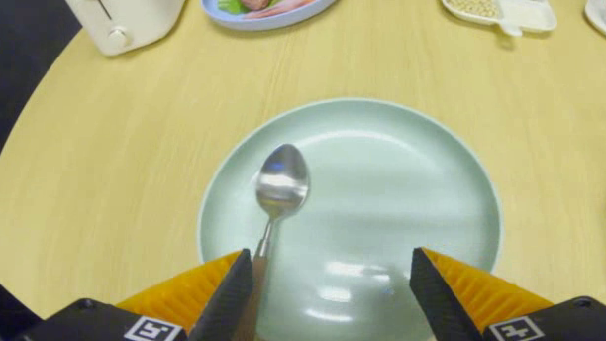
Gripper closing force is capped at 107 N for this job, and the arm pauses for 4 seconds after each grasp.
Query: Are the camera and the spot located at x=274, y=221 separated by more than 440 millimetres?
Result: No
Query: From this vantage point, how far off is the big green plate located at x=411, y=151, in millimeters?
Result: 233 millimetres from the camera.
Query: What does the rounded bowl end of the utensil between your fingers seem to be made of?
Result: Shiny metal
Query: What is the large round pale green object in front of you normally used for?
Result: It is normally used for holding or serving food.
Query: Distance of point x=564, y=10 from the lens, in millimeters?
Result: I'd say 286 millimetres.
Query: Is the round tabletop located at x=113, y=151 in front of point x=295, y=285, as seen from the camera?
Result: No
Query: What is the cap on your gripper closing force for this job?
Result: 107 N
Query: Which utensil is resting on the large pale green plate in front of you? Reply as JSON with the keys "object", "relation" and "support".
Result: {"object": "spoon", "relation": "on", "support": "pale green plate"}
